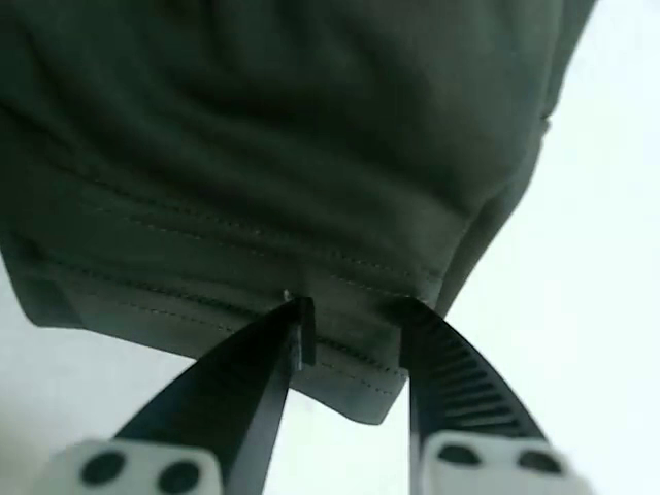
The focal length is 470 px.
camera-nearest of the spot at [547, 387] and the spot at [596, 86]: spot at [596, 86]
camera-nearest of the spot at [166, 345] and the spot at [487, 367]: spot at [487, 367]
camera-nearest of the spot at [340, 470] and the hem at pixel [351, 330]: hem at pixel [351, 330]
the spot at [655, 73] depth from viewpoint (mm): 108
